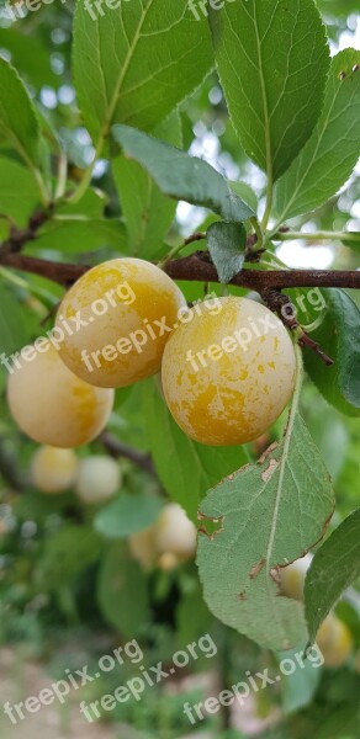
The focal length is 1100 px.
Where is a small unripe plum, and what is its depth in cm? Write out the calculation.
Location: (228, 372)
Endpoints: (206, 444), (252, 301)
Span in the image = sqrt((252 - 206)^2 + (444 - 301)^2) = 150 px
Physical span ≈ 3.0 cm
Depth = focal length * physical span / span in the image = 1100 * 3.0 / 150 = 22.0 cm
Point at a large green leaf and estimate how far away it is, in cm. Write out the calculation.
Location: (264, 537)
Endpoints: (239, 631), (296, 411)
Span in the image = sqrt((296 - 239)^2 + (631 - 411)^2) = 227 px
Physical span ≈ 4.7 cm
Depth = focal length * physical span / span in the image = 1100 * 4.7 / 227 = 22.8 cm
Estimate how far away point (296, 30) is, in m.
0.23
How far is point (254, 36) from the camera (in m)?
0.23
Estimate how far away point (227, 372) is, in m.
0.21
